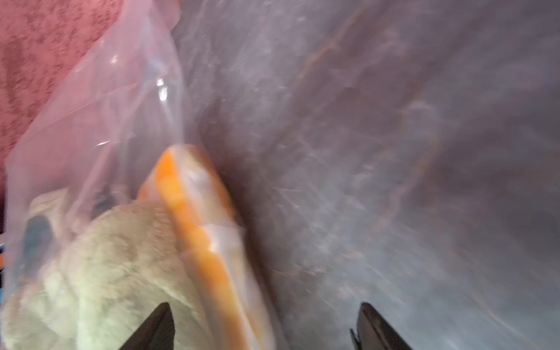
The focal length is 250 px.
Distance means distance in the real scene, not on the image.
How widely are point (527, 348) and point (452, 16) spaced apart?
137 millimetres

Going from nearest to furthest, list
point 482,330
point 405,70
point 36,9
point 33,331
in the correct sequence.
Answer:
point 482,330 → point 405,70 → point 33,331 → point 36,9

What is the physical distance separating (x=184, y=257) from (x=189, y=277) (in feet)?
0.039

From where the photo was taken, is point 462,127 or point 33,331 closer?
point 462,127

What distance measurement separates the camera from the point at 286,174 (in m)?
0.179

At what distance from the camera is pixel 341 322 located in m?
0.151

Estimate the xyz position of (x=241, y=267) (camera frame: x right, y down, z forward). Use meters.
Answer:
(-0.026, 0.058, 0.165)

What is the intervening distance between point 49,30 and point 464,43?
1.288 feet

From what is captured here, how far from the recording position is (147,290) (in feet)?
0.439

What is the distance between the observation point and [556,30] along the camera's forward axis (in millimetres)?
102

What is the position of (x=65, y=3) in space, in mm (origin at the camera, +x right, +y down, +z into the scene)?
(-233, -172, 258)

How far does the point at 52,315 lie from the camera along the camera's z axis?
5.97 inches

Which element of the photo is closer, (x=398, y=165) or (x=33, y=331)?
(x=398, y=165)

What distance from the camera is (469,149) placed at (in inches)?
4.60

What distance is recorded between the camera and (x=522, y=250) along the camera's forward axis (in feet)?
0.345

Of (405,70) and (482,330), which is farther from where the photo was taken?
(405,70)

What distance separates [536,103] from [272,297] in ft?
0.570

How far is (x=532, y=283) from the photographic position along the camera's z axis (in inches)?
4.06

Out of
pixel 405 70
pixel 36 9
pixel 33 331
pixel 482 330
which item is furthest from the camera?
pixel 36 9

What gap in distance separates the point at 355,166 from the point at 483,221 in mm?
62

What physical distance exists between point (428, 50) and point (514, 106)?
0.043 m

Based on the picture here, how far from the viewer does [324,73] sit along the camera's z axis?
16.3cm

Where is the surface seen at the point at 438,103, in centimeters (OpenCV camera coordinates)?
(7.6, -3.2, 12.5)
